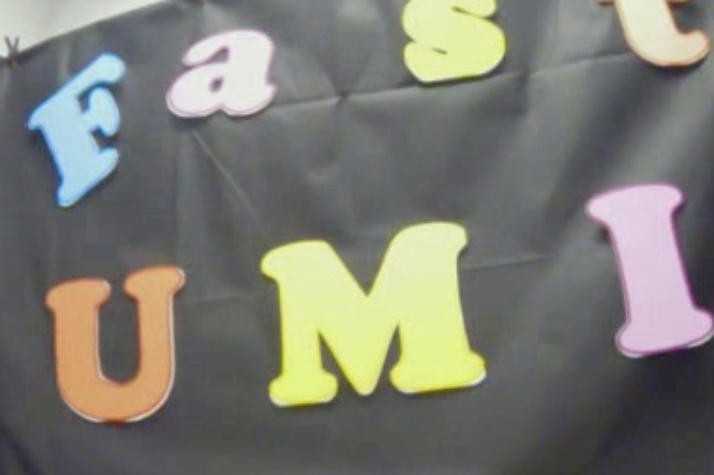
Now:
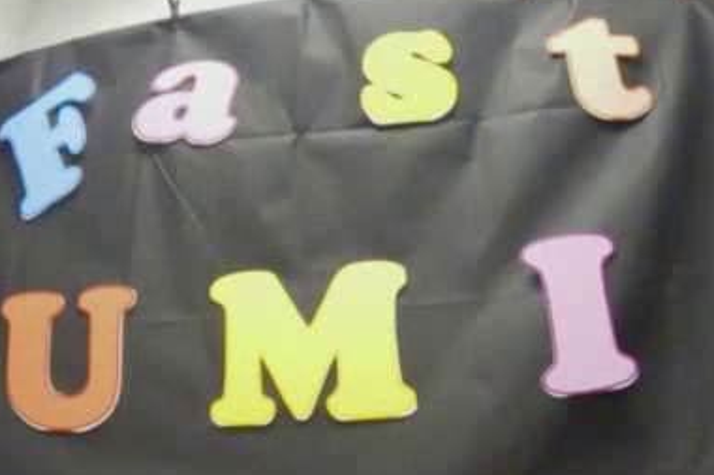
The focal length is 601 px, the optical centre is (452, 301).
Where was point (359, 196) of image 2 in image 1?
[411, 157]
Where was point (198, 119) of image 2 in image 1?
[235, 90]
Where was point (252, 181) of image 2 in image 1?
[297, 148]
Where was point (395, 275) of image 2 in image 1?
[454, 237]
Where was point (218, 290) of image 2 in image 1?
[270, 263]
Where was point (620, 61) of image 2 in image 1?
[671, 6]
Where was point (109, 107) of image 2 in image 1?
[141, 86]
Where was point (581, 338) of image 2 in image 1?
[654, 294]
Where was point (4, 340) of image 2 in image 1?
[51, 332]
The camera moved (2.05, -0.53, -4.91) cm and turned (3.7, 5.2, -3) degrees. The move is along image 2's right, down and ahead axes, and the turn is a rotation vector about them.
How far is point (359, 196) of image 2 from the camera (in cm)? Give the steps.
Same point in image 1: (411, 157)
Lens distortion: too large to triangulate
Depth: about 101.2 cm
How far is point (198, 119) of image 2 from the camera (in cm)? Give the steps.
Same point in image 1: (235, 90)
Lens distortion: too large to triangulate
Depth: about 104.0 cm
